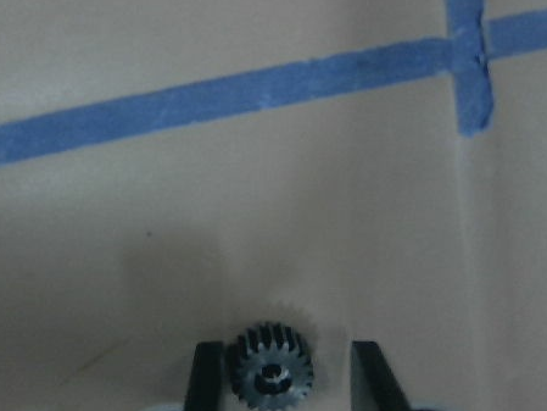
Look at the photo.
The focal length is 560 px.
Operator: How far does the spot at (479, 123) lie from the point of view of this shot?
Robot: The camera is 14.9 centimeters from the spot at (479, 123).
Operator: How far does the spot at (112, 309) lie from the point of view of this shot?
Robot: The camera is 15.2 centimeters from the spot at (112, 309).
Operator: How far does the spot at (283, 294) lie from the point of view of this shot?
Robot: The camera is 15.6 centimeters from the spot at (283, 294).
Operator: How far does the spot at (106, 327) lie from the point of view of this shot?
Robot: The camera is 15.3 centimeters from the spot at (106, 327).
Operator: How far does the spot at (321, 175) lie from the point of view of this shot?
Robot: The camera is 14.8 centimeters from the spot at (321, 175).
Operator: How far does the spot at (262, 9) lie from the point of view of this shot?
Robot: The camera is 13.4 centimeters from the spot at (262, 9).
